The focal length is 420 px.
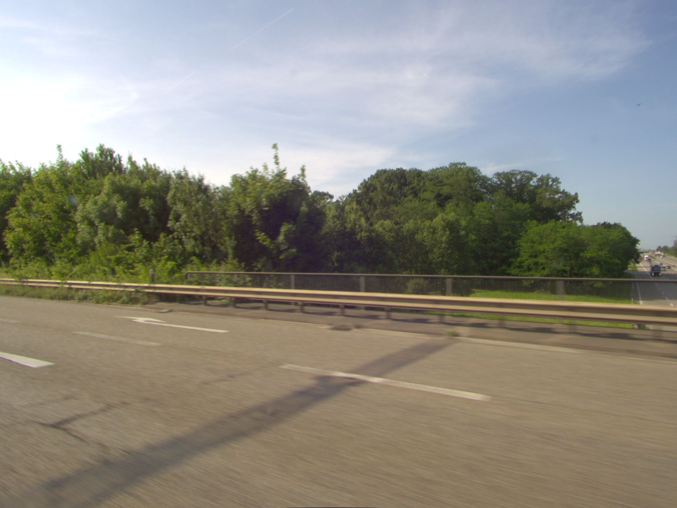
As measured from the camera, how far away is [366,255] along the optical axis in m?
39.7

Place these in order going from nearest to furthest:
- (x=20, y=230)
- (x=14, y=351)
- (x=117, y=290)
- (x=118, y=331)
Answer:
(x=14, y=351) < (x=118, y=331) < (x=117, y=290) < (x=20, y=230)

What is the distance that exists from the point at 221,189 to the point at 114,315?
11489 mm

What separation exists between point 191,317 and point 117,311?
3.15 meters

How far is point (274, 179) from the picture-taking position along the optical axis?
62.7ft

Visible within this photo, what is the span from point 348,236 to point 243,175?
20766mm

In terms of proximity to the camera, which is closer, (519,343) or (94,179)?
(519,343)

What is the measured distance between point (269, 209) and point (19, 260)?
18.5 m

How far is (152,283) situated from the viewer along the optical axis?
14.7m

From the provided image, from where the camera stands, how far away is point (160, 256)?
759 inches

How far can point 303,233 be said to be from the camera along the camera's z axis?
17895 mm

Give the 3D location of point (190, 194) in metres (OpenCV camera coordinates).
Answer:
(-7.03, -2.72, 19.63)

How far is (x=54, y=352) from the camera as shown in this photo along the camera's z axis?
6.92 meters

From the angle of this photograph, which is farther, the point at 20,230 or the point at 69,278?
the point at 20,230

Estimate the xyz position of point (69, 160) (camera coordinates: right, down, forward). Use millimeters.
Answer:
(-17854, -5969, 27302)

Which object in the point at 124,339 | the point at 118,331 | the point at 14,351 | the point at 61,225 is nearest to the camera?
the point at 14,351

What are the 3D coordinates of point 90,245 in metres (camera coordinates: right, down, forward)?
(-12.68, -0.40, 21.01)

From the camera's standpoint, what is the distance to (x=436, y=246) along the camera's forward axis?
216 feet

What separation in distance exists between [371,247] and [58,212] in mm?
25791

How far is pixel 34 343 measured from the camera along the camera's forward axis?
25.6ft

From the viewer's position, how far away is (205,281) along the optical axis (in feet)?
50.2

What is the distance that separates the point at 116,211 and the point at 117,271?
238 inches

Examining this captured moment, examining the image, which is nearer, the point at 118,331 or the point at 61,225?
the point at 118,331
